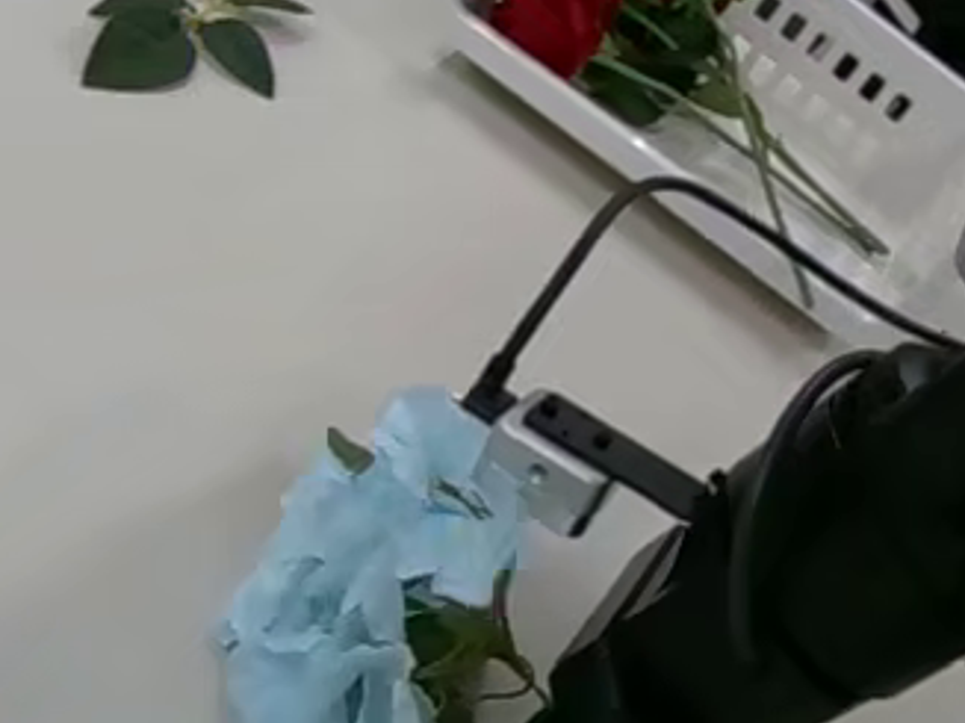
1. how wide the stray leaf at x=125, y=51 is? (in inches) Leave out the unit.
2.0
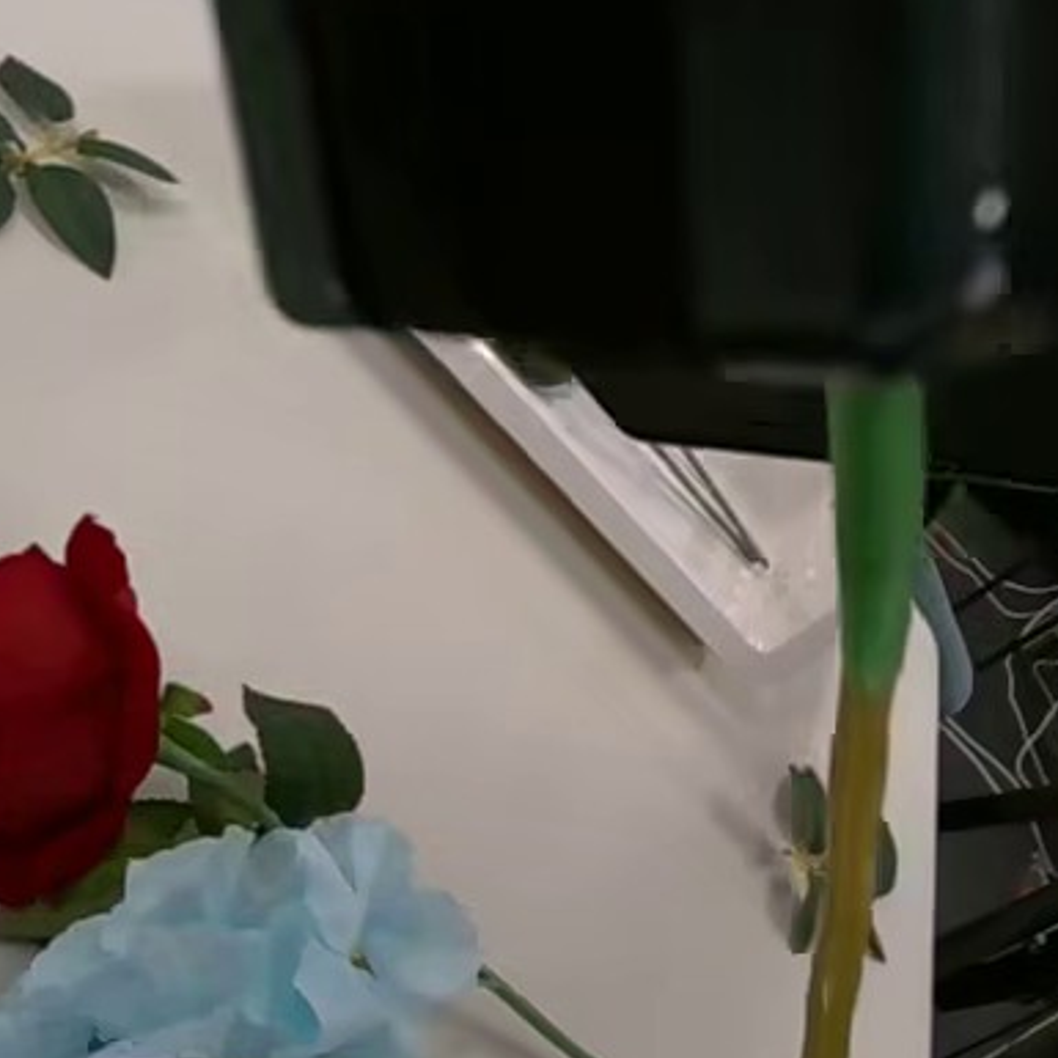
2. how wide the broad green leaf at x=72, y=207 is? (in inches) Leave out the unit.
1.8
